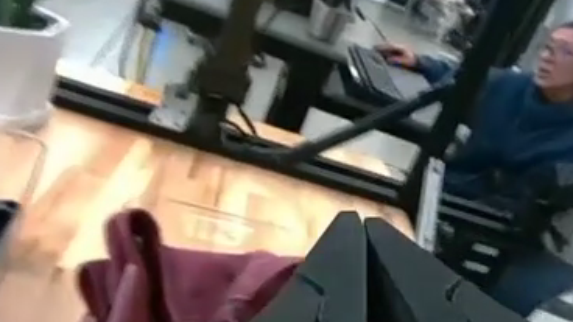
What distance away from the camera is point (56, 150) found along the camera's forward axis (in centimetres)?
69.6

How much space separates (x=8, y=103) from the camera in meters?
0.690

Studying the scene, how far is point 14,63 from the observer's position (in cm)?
65.7

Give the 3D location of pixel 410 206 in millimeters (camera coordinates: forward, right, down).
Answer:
(873, 218, 79)

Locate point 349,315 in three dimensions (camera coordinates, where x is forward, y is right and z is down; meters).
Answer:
(0.065, 0.008, 0.020)

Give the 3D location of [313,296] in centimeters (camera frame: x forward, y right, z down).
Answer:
(6.9, 0.4, 1.9)

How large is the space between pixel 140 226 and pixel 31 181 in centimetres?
31.6

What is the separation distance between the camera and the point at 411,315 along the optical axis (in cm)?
6.8

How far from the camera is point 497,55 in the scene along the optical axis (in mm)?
705

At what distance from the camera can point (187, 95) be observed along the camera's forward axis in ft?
2.696

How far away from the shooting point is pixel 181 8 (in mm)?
1180

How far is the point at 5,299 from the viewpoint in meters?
0.474

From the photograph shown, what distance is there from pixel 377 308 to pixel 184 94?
30.31 inches

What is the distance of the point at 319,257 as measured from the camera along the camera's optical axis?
0.083m

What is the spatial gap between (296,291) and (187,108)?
0.770 meters
